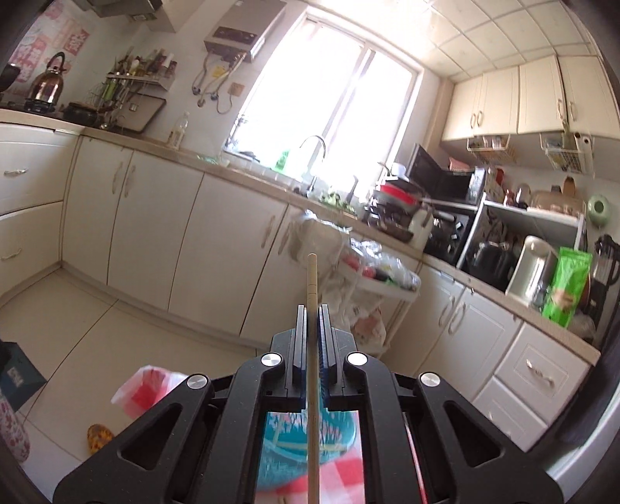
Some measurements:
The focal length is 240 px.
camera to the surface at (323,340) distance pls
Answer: Approximately 9.2 cm.
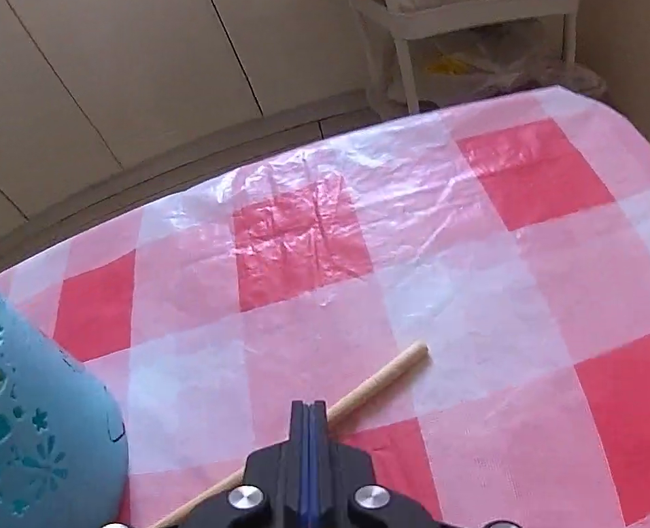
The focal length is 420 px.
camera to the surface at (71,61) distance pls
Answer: Approximately 69.8 cm.
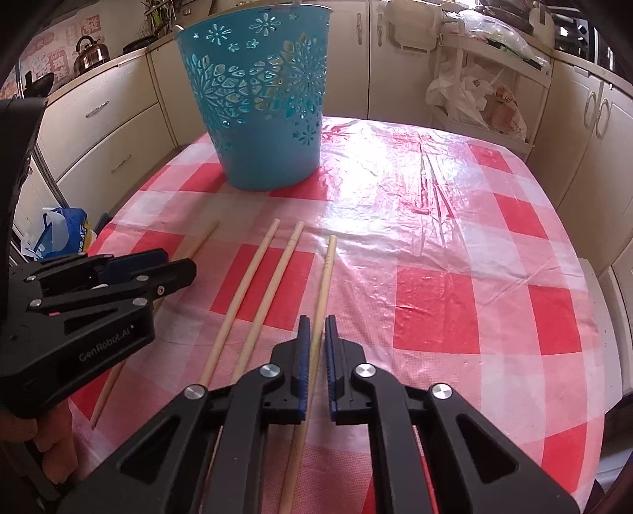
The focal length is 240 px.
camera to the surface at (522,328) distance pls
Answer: Approximately 11.5 cm.
